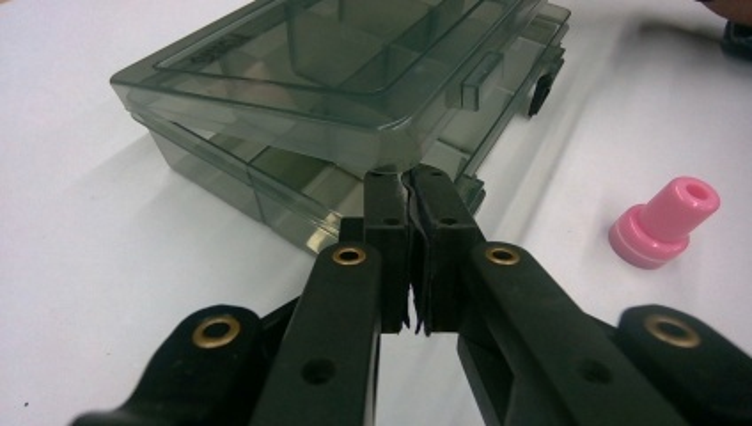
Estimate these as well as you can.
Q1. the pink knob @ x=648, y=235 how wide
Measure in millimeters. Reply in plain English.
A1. I'd estimate 23 mm.

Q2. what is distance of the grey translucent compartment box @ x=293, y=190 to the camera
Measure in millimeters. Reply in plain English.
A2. Depth: 125 mm.

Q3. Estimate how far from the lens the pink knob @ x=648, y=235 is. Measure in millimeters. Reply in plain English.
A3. 158 mm, roughly.

